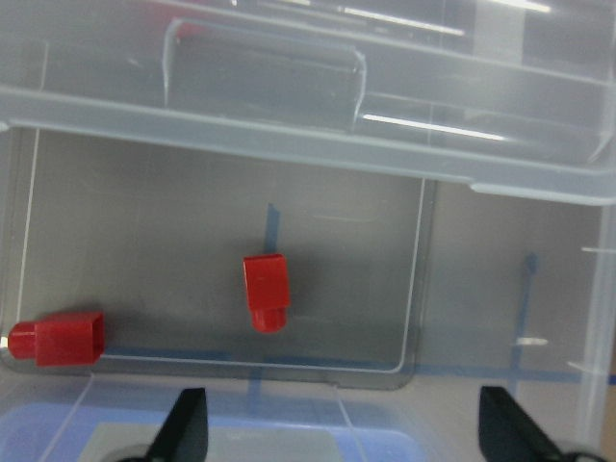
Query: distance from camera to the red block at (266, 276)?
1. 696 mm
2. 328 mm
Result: 2.
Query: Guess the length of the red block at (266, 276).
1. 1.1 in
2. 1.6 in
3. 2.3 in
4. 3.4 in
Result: 3.
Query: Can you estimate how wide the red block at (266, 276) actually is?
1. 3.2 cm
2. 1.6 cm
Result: 1.
